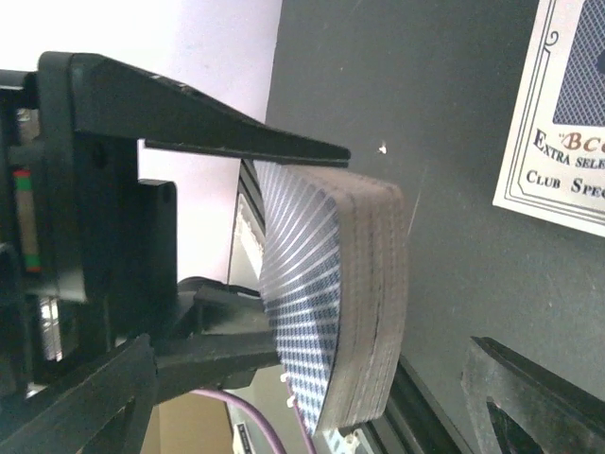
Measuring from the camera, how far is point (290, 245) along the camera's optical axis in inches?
4.26

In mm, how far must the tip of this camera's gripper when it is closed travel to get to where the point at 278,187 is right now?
51

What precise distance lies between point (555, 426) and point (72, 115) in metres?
0.12

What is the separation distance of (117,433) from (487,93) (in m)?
0.20

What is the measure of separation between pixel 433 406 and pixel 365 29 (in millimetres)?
261

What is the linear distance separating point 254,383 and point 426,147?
1.597ft

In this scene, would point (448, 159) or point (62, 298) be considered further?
point (448, 159)

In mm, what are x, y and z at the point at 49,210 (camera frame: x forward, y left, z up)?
(101, 69, 5)

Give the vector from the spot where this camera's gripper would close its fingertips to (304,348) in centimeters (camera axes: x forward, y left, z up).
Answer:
(0.3, 0.1, 0.1)

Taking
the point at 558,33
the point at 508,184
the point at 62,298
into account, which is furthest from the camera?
the point at 508,184

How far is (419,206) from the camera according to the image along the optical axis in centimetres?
22.8

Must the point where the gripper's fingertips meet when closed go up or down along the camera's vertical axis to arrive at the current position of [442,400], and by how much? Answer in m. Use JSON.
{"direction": "down", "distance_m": 0.069}

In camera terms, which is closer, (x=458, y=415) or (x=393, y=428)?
(x=458, y=415)

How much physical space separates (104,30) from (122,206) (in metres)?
0.42

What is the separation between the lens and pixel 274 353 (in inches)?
5.16

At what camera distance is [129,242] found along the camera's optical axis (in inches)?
4.84

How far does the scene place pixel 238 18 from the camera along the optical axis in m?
0.46

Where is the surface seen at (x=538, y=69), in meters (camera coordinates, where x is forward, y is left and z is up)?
(0.137, -0.090, 0.059)

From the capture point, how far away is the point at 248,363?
0.13 metres

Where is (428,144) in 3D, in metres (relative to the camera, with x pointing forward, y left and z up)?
(0.218, -0.077, 0.050)

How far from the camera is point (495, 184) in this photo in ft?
0.58

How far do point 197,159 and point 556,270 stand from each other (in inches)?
20.04

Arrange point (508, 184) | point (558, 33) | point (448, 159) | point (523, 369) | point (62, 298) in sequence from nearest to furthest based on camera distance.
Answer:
point (523, 369) → point (62, 298) → point (558, 33) → point (508, 184) → point (448, 159)

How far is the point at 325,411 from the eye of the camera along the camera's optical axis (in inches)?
3.49

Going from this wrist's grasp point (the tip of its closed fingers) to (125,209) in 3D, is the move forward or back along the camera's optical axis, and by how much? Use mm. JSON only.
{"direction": "forward", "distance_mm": 25}

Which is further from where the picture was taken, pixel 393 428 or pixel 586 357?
pixel 393 428

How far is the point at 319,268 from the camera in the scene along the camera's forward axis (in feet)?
0.29
